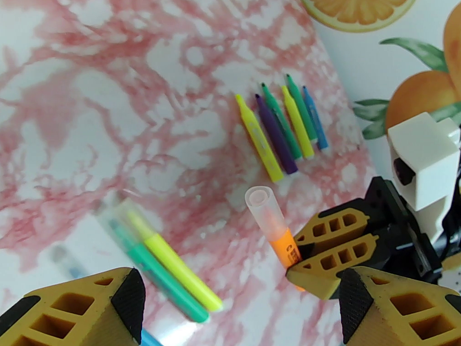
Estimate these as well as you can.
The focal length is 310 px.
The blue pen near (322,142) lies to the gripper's right.
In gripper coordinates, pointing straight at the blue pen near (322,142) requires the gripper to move down.
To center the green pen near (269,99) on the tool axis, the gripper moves 6.1 cm right and 7.4 cm down.
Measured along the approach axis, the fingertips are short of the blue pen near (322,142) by 38.0 cm.
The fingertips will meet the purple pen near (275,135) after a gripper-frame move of 6.5 cm right, 10.8 cm down and 30.2 cm forward.
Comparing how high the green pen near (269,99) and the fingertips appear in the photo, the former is higher.
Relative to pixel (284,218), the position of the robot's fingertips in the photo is lower.
